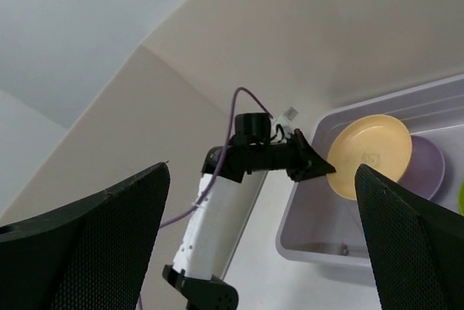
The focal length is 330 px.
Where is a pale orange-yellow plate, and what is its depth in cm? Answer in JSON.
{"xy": [377, 141], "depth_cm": 72.1}
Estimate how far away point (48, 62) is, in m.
1.32
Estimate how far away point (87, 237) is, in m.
0.09
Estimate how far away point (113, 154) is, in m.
0.86
